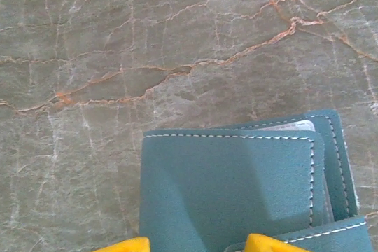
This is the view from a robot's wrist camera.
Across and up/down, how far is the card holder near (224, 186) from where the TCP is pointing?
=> 8mm right; 21mm up
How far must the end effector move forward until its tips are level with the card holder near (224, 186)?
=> 8mm
